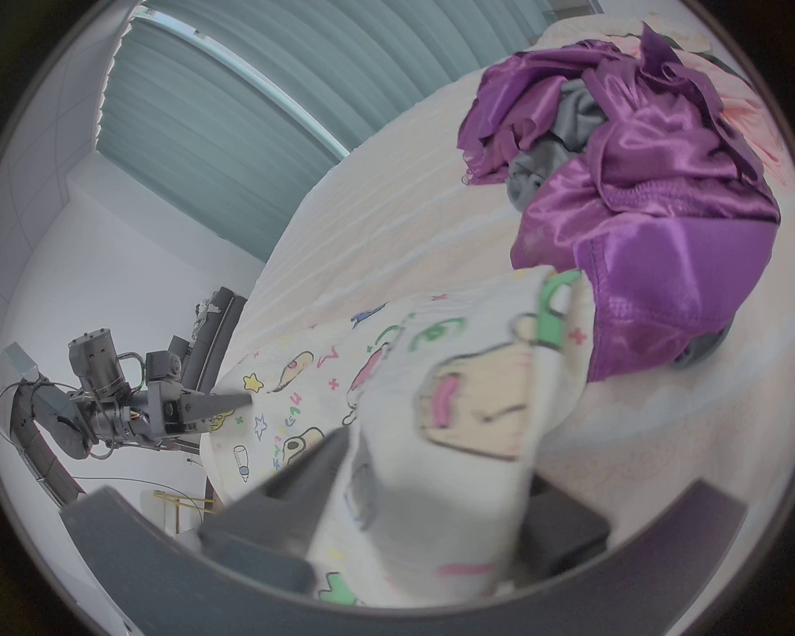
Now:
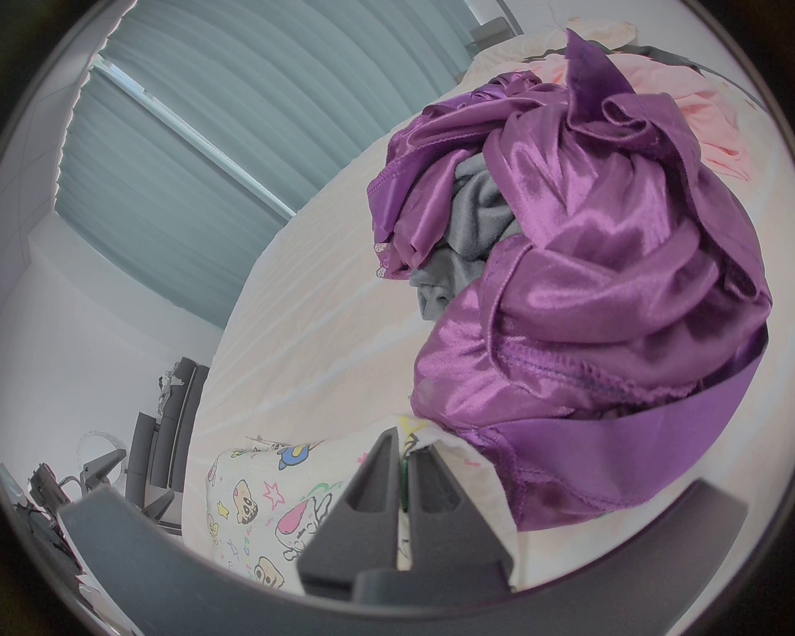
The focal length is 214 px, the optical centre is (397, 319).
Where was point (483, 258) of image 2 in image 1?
[577, 150]
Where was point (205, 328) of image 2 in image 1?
[247, 260]
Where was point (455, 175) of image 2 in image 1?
[561, 89]
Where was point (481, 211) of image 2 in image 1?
[579, 116]
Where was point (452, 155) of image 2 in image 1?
[557, 77]
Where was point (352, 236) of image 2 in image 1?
[428, 159]
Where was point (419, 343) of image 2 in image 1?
[509, 226]
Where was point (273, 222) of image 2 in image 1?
[327, 161]
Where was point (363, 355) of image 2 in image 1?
[447, 240]
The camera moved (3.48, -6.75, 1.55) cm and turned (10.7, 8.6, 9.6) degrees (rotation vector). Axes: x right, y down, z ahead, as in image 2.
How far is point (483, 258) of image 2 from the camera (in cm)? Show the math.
Match in image 1: (577, 150)
Lens distortion: too large to triangulate
Depth by eye ≈ 9.7 cm
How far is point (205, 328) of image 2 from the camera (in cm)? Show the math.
Match in image 1: (247, 260)
Lens distortion: too large to triangulate
Depth by eye ≈ 175.6 cm
